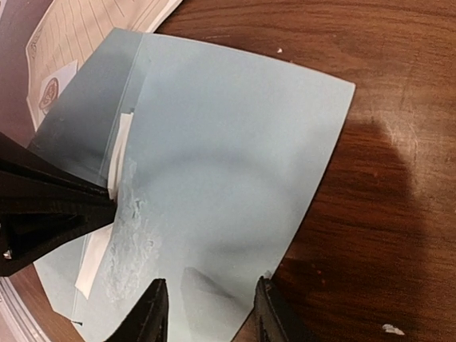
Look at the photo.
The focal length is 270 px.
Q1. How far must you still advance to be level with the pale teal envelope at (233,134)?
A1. 3.5 centimetres

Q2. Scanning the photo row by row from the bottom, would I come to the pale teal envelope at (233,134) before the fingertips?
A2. No

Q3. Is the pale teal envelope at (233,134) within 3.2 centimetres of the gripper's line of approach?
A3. No

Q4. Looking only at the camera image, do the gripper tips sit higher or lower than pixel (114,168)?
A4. Lower

